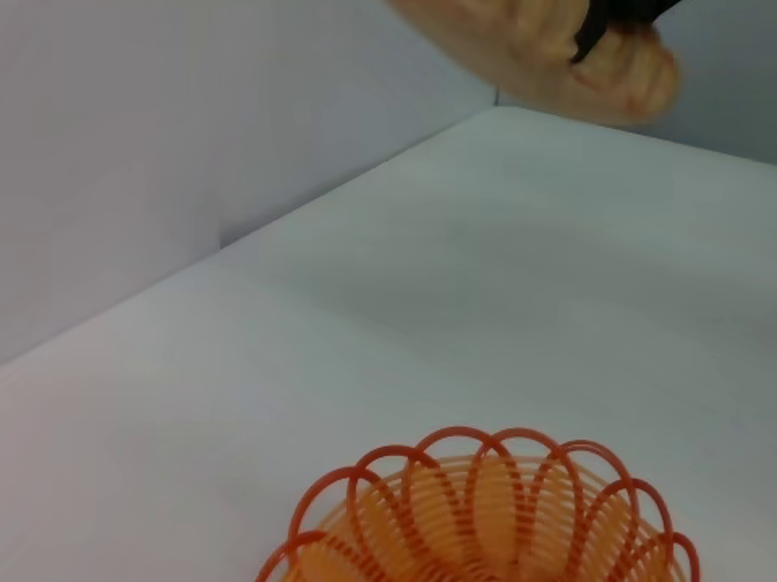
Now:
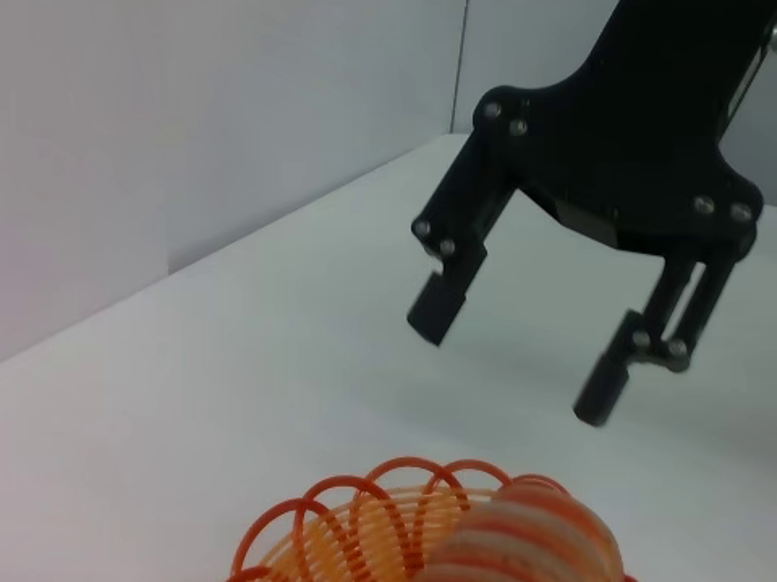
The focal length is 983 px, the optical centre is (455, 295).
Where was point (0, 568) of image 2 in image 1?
[66, 533]
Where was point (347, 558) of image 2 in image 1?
[400, 525]
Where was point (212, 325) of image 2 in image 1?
[263, 300]
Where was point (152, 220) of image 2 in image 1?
[204, 197]
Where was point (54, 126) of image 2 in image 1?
[108, 105]
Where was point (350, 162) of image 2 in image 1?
[395, 138]
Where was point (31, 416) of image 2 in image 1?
[91, 387]
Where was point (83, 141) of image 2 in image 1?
[136, 119]
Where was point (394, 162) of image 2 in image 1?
[438, 137]
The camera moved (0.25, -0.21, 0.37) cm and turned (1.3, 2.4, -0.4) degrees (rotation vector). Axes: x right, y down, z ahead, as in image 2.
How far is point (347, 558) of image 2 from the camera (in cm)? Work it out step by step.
Match in image 1: (400, 525)
Lens distortion: small
Corrected for the turn = (400, 525) rotated by (-1.3, -2.4, 0.4) degrees = (356, 549)
Disparity in x = 356 − 347 = 9 px, too small to triangulate
Depth ≈ 33.7 cm
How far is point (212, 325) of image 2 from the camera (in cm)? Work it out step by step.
Match in image 1: (263, 300)
Lens distortion: small
Corrected for the turn = (263, 300) rotated by (-1.3, -2.4, 0.4) degrees = (220, 321)
Disparity in x = 220 − 212 = 8 px, too small to triangulate
Depth ≈ 53.6 cm
